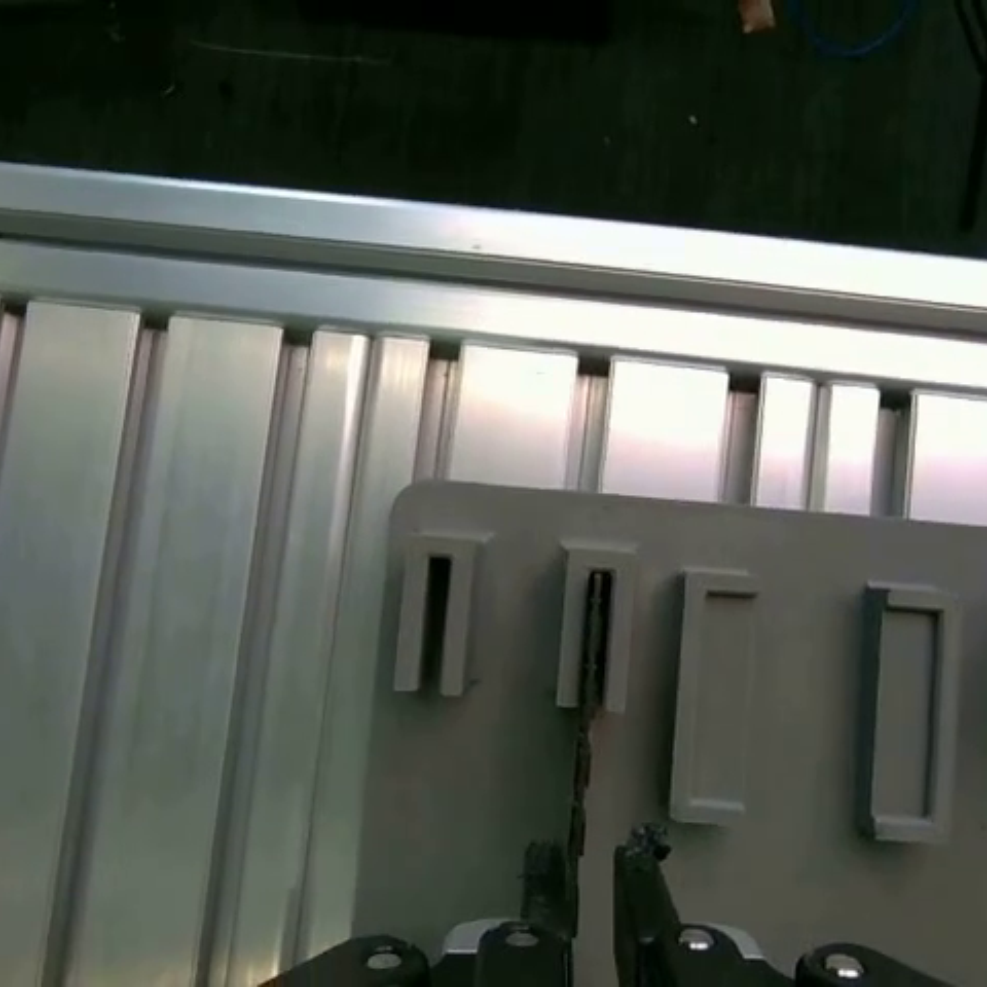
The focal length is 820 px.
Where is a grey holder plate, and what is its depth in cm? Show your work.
Position in the image: (837, 683)
Edges: (764, 946), (801, 513)
Size in pixels = sqrt((801 - 764)**2 + (946 - 513)**2) = 435 px
Physical size ~ 10.7 cm
Distance from the camera = focal length * physical size / size in pixels = 820 * 10.7 / 435 = 20.2 cm
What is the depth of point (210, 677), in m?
0.208
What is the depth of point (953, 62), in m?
1.041
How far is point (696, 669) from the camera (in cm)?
19.1
